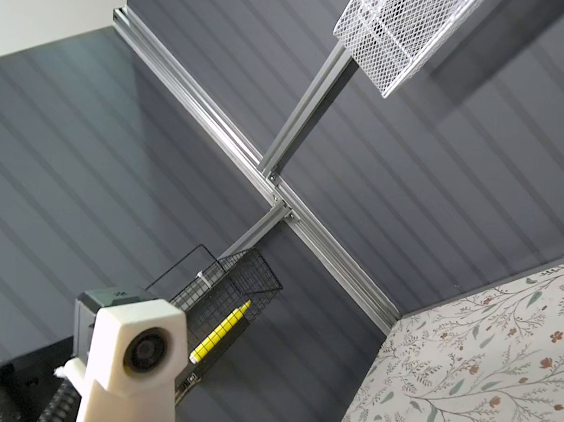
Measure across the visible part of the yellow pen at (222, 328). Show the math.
True size ≈ 12.1 cm
Edge pixels: (190, 361), (250, 301)
Apparent size = √((250 − 190)² + (361 − 301)²) = 85 px
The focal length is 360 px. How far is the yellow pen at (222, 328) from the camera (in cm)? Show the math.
Distance = focal length × true size ÷ apparent size = 360 × 12.1 ÷ 85 = 51.2 cm
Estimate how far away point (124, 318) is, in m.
0.15
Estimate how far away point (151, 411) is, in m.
0.17
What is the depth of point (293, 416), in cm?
72.0
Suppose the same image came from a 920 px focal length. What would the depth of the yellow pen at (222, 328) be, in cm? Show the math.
Distance = focal length × true size ÷ apparent size = 920 × 12.1 ÷ 85 = 131.0 cm
